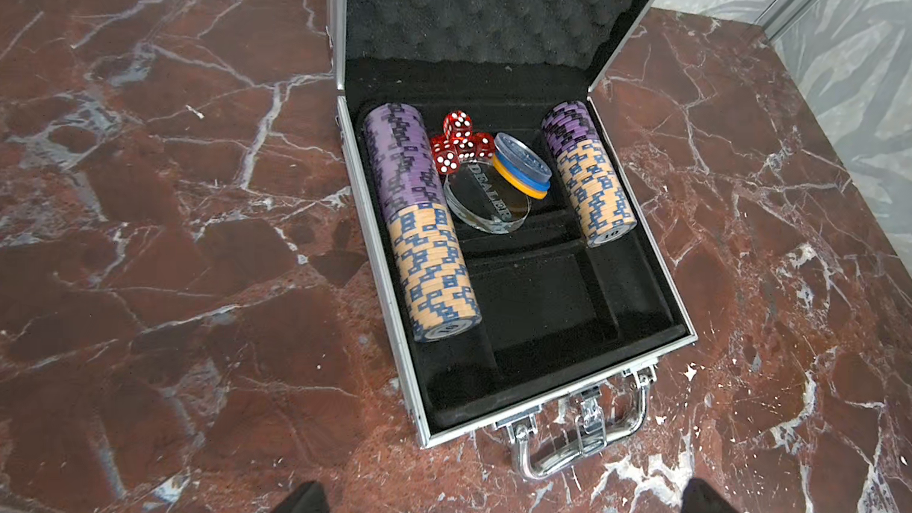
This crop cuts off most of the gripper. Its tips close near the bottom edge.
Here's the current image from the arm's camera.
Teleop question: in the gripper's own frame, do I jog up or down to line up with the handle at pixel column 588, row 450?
down
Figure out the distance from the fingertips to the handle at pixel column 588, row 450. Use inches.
6.9
